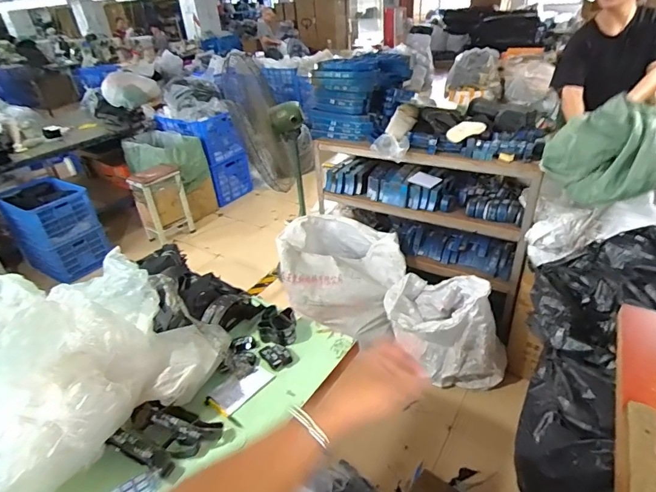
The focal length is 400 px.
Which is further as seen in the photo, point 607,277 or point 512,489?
point 512,489

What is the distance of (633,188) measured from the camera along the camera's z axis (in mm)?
1353

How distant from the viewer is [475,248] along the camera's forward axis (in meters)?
2.003

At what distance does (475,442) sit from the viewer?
1678 mm

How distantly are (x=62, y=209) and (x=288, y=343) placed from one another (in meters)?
1.921

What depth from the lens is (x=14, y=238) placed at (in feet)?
7.271

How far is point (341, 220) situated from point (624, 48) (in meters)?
1.571

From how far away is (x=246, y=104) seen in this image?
2.242m

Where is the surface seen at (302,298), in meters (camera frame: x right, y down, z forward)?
(-0.125, 0.261, 1.992)

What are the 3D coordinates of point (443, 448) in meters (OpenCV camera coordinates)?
(0.479, 0.842, 1.649)

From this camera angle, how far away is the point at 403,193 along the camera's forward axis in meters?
1.955

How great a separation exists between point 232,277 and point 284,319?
167.9 cm

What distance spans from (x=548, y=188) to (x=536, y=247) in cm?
25.8

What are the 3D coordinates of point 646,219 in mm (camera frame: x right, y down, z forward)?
(1246, -106, 1536)

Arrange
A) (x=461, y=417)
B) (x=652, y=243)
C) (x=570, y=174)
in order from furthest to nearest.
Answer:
(x=461, y=417) → (x=570, y=174) → (x=652, y=243)

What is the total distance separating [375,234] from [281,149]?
0.851m

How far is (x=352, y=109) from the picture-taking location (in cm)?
201.5

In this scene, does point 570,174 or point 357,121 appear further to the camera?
point 357,121

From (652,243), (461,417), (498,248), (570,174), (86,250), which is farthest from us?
(86,250)

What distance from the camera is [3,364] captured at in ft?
2.518

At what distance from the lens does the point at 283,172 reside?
101.31 inches

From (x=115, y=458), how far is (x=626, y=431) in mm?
984

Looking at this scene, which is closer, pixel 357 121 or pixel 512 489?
pixel 512 489
